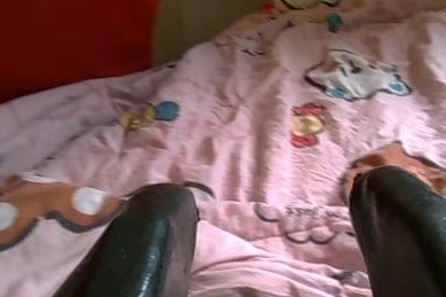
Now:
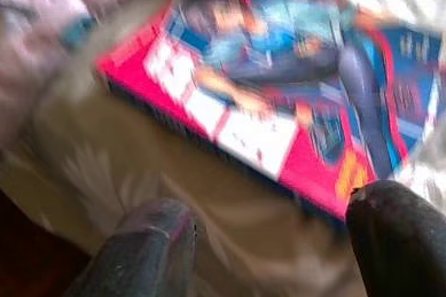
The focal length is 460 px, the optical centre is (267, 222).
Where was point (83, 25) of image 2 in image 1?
out of view
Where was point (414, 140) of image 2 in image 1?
out of view
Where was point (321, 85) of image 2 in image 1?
out of view
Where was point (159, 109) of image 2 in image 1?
out of view
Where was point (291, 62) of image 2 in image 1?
out of view
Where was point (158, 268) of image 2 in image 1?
on the gripper
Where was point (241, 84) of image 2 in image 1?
out of view
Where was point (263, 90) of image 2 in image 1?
out of view
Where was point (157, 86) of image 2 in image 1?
out of view
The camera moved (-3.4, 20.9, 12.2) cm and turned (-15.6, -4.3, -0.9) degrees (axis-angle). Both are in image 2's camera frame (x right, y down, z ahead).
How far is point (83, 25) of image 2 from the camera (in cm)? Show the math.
In image 1: out of view, so can't triangulate
Estimated depth ≈ 31.5 cm
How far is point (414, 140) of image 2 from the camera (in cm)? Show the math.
In image 1: out of view, so can't triangulate
Estimated depth ≈ 24.4 cm
